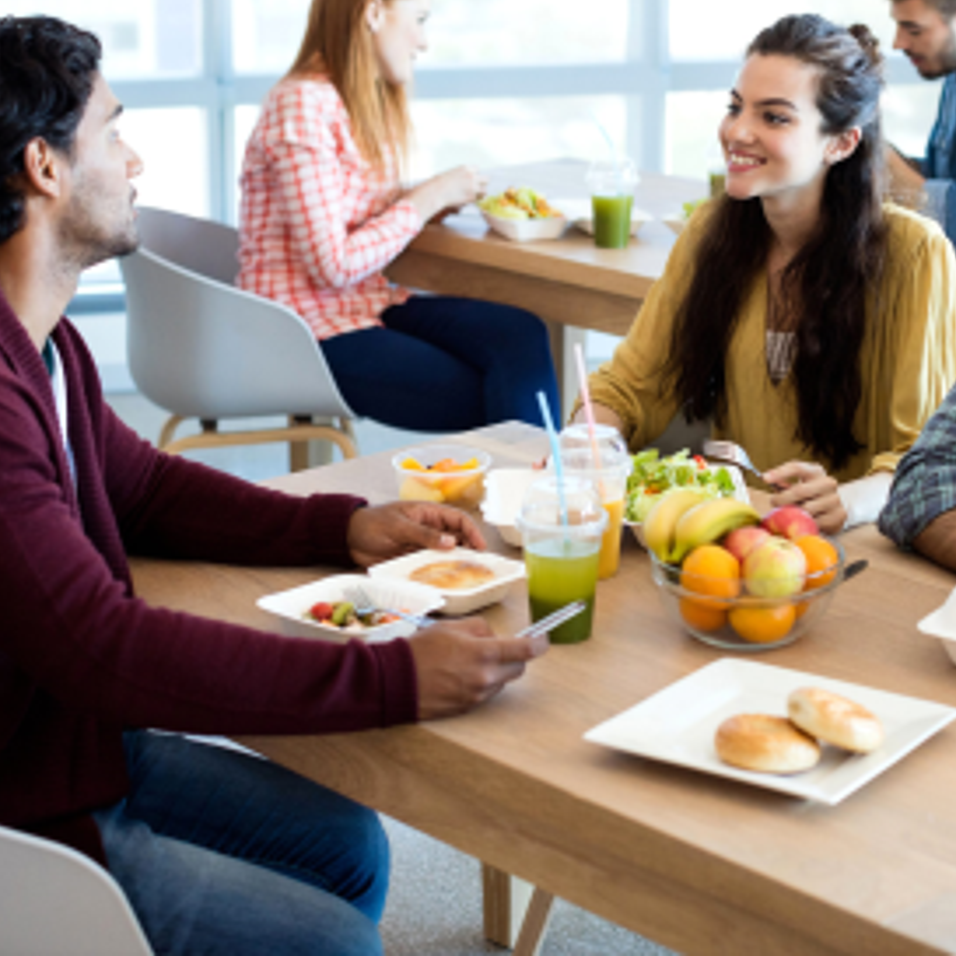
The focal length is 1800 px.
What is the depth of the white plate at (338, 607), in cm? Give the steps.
Endpoints: (258, 598), (438, 609)
Real size ≈ 16.7 cm
Apparent size = √((438 − 258)² + (609 − 598)²) = 180 px
Depth = focal length × real size / apparent size = 1800 × 16.7 / 180 = 167.0 cm
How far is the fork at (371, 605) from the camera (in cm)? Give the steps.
Endpoints: (344, 590), (426, 626)
Real size ≈ 8.4 cm
Apparent size = √((426 − 344)² + (626 − 590)²) = 90 px
Depth = focal length × real size / apparent size = 1800 × 8.4 / 90 = 168.0 cm
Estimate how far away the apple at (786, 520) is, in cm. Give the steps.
Endpoints: (761, 525), (813, 518)
Real size ≈ 4.9 cm
Apparent size = √((813 − 761)² + (525 − 518)²) = 52 px
Depth = focal length × real size / apparent size = 1800 × 4.9 / 52 = 169.6 cm
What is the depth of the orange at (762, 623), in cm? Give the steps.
Endpoints: (728, 619), (797, 617)
Real size ≈ 6.1 cm
Apparent size = √((797 − 728)² + (619 − 617)²) = 69 px
Depth = focal length × real size / apparent size = 1800 × 6.1 / 69 = 159.1 cm
